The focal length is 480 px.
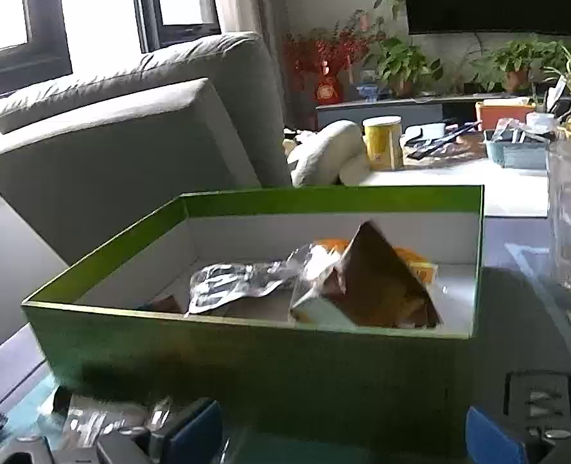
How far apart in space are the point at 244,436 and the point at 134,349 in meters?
0.075

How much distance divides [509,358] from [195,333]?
17.7cm

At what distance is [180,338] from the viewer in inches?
8.85

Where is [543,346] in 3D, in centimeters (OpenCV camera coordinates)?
(15.5, 6.6, 25.2)

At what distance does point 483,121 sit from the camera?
117.1cm

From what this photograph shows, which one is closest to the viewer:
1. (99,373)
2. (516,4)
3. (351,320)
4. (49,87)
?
(351,320)

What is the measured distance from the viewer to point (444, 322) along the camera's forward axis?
29.6 centimetres

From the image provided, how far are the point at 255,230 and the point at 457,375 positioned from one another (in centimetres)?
28.0

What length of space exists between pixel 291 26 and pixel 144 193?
85.13 inches

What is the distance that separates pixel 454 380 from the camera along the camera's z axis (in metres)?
0.174

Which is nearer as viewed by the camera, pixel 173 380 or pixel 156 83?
pixel 173 380

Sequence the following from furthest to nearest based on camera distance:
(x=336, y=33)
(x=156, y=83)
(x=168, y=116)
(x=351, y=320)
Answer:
(x=336, y=33)
(x=156, y=83)
(x=168, y=116)
(x=351, y=320)

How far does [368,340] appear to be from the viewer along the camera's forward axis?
0.182 meters

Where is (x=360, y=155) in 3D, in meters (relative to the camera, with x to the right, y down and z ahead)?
(0.186, -0.198, 1.199)

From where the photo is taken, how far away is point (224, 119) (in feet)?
2.305

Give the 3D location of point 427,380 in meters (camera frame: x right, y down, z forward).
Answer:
(0.056, 0.059, 0.178)

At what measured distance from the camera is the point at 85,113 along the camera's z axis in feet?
2.370

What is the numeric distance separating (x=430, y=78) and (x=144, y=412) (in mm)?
2453

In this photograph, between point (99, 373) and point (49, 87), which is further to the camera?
point (49, 87)

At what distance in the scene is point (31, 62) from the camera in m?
1.351

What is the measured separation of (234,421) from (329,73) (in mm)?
2510

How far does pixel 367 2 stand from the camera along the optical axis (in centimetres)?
242.4

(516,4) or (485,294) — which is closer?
(485,294)
